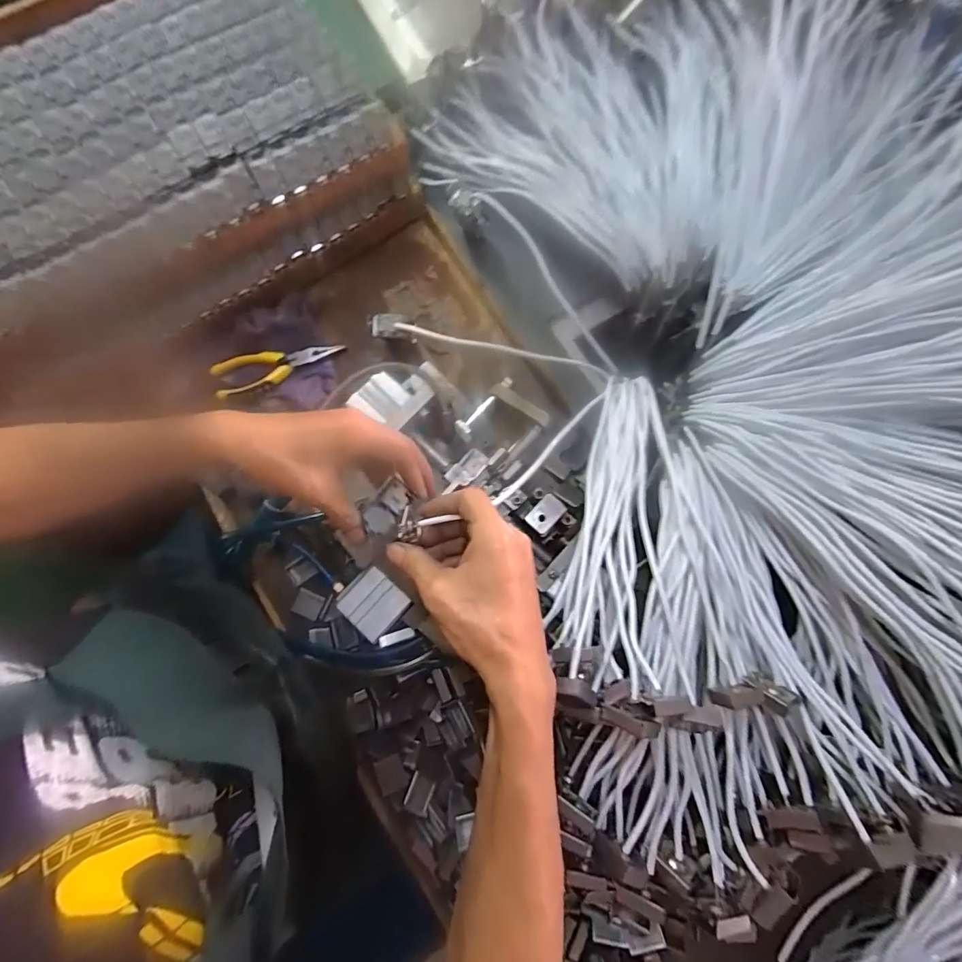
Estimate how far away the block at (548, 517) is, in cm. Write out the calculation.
Edge pixels: (560, 499), (532, 529)
Real size parallel to the image plane ≈ 3.7 cm
Size in pixels = sqrt((560 - 532)^2 + (529 - 499)^2) = 41 px
Focal length ≈ 470 px
Distance from the camera = focal length * real size / size in pixels = 470 * 3.7 / 41 = 42.4 cm
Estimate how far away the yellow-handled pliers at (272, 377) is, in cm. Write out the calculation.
Edge pixels: (212, 377), (343, 345)
Real size parallel to the image plane ≈ 15.4 cm
Size in pixels = sqrt((343 - 212)^2 + (377 - 345)^2) = 135 px
Distance from the camera = focal length * real size / size in pixels = 470 * 15.4 / 135 = 53.6 cm
